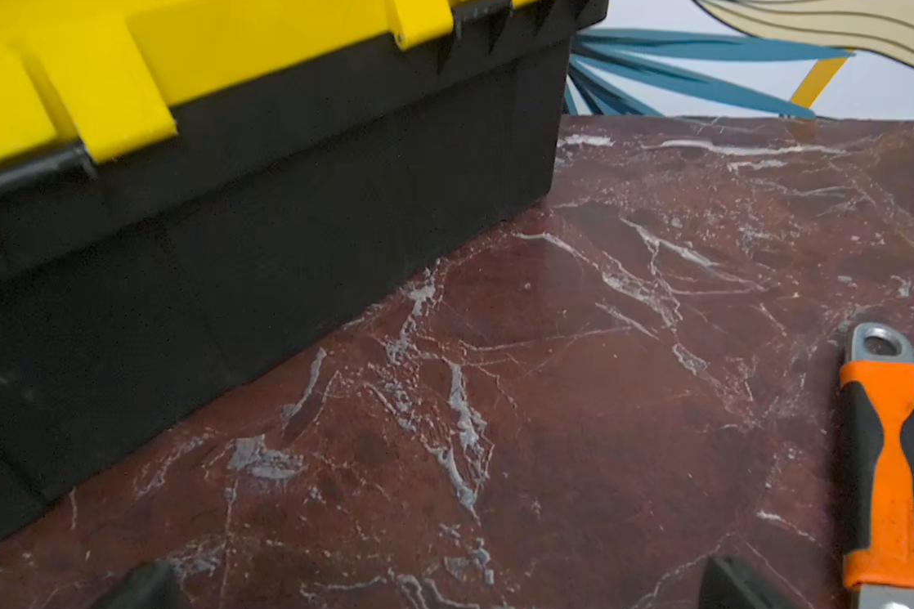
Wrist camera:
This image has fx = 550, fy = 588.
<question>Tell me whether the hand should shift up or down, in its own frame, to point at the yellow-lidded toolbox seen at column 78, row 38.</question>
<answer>up</answer>
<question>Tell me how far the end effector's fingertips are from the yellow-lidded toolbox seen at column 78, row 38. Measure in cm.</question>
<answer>14.0</answer>
